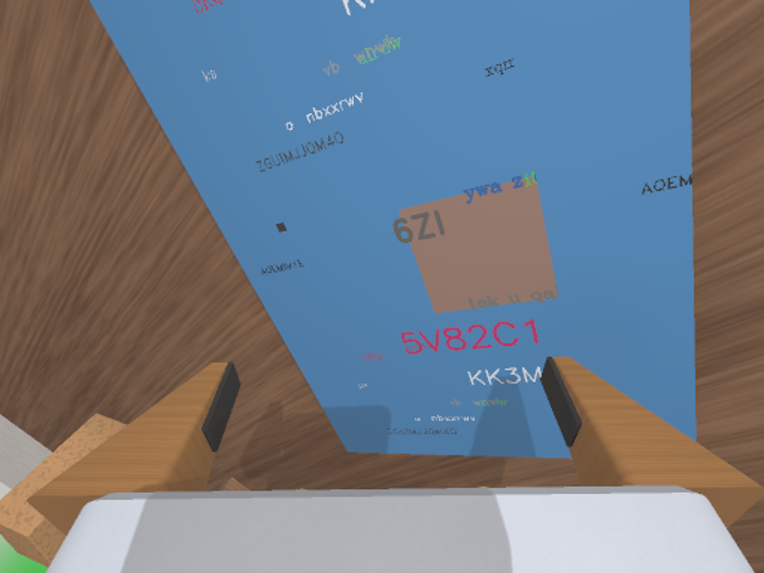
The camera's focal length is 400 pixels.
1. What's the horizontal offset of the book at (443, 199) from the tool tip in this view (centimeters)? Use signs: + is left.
-1.8
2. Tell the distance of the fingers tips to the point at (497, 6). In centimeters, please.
10.5
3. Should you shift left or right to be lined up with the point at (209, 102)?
left
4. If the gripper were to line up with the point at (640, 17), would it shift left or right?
right
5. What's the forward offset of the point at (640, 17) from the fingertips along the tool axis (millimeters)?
27
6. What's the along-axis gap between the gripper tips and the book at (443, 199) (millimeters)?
37
